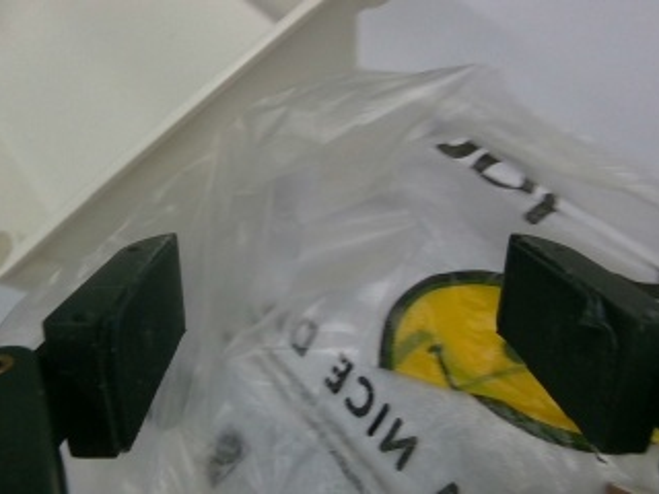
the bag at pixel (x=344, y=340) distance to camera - 193 millimeters.
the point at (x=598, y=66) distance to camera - 215 millimeters.
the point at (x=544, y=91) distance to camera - 216 millimeters.
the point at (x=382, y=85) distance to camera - 131 millimeters.
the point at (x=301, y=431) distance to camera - 184 millimeters.
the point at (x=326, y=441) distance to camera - 181 millimeters.
